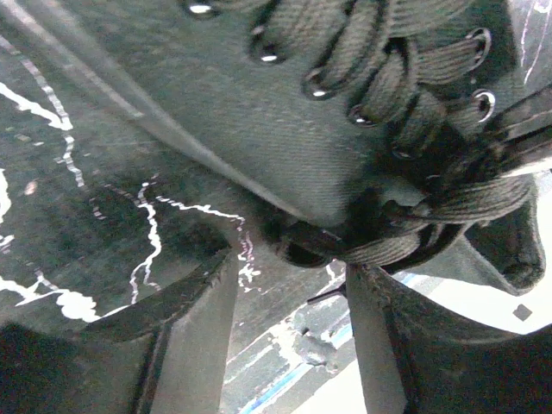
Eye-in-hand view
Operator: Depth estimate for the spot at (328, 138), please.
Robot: 0.098 meters
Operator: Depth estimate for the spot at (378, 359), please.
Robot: 0.088 meters
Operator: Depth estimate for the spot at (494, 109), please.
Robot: 0.094 meters
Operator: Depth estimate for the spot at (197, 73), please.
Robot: 0.071 meters
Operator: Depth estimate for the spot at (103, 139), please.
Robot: 0.100 meters
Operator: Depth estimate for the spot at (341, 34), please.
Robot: 0.070 meters
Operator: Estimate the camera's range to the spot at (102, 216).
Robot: 0.111 meters
